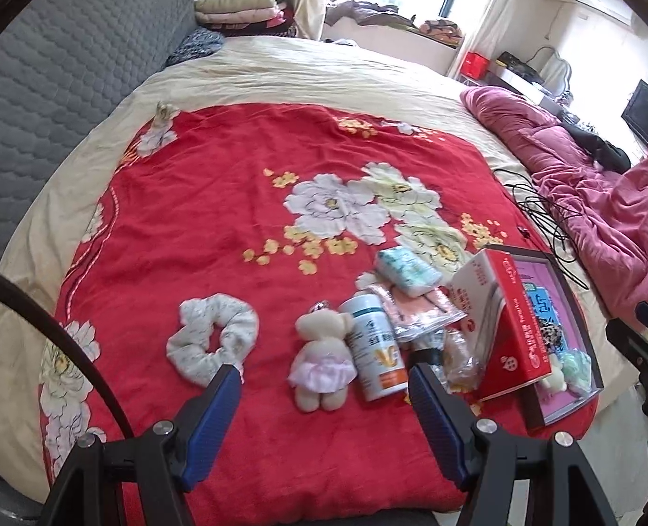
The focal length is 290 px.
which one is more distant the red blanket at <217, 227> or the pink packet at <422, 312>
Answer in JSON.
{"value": "red blanket"}
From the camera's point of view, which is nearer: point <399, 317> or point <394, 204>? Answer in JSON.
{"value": "point <399, 317>"}
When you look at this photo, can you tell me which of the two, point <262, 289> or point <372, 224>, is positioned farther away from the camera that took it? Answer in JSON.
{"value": "point <372, 224>"}
